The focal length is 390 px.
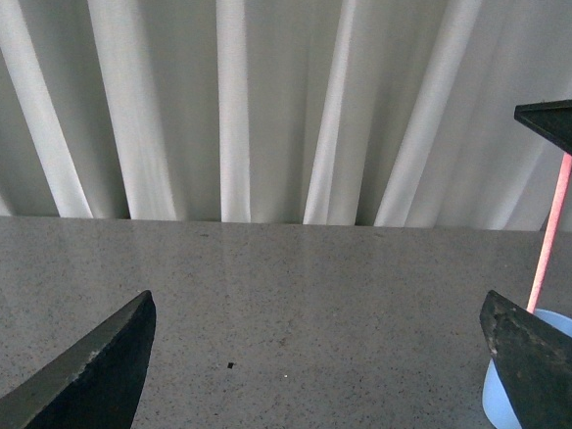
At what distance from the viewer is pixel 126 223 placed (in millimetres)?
642

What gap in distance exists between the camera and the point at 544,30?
50.7 cm

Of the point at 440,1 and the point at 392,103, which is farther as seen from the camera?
the point at 392,103

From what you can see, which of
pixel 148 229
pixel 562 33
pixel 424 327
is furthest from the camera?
pixel 148 229

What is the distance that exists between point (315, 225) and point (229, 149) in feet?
0.633

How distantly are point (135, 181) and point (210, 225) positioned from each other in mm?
136

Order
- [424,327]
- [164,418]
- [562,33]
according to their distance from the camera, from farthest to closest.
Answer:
[562,33] → [424,327] → [164,418]

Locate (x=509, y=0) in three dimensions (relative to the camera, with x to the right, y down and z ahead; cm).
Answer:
(26.7, -25.5, 47.3)

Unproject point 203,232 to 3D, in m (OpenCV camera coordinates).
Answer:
(-0.133, 0.029, 0.626)

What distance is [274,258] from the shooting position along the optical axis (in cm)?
57.5

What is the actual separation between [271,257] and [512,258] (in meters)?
0.366

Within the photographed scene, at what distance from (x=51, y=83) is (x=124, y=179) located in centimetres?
16.4

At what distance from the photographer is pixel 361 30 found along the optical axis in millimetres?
465

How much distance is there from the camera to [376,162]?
624 millimetres

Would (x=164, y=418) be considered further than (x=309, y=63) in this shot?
No

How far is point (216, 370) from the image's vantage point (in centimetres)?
40.3

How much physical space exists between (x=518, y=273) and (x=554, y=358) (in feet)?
1.856

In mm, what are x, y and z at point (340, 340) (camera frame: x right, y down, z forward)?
(62, 144, 445)

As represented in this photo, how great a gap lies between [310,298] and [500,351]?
41.9 centimetres

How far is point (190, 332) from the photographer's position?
17.57 inches

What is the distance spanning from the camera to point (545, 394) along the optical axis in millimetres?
78

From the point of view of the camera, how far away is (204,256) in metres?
0.574
